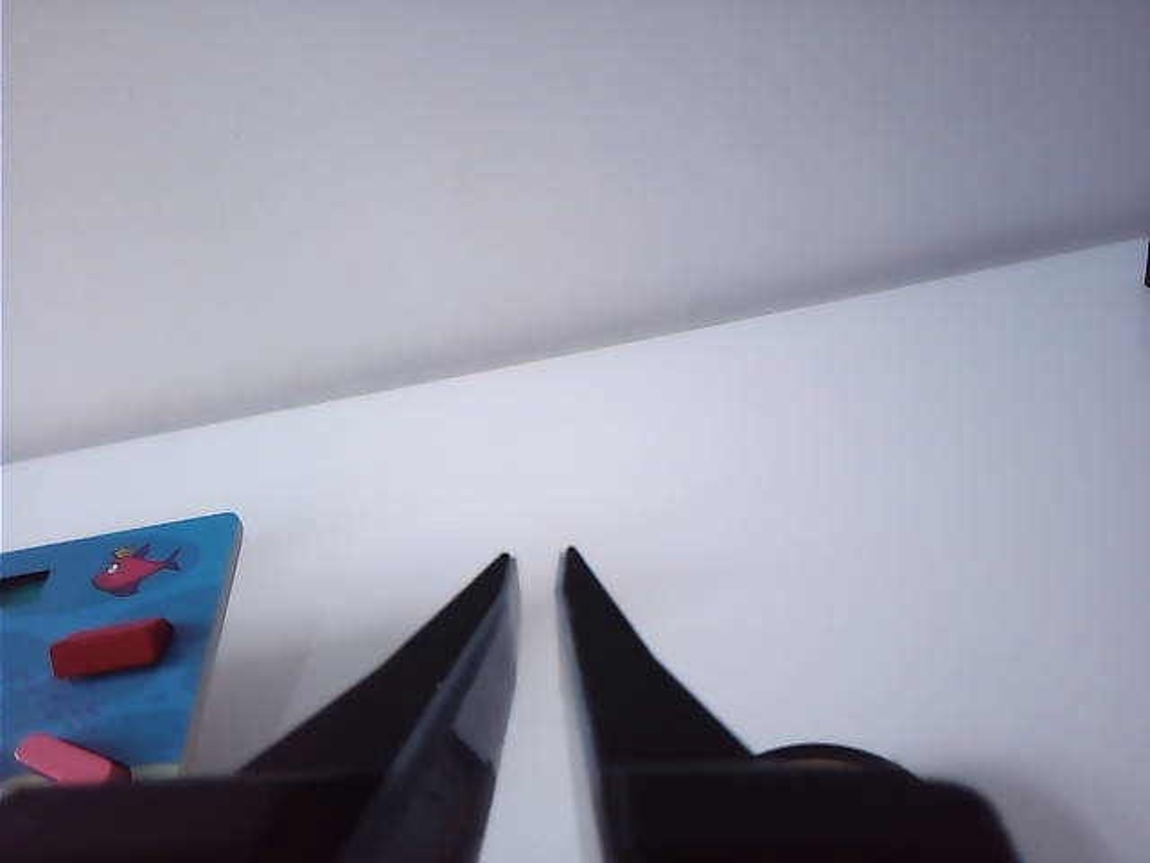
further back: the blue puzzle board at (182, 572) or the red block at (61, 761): blue puzzle board
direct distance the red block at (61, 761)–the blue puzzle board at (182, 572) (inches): 3
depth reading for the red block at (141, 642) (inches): 10
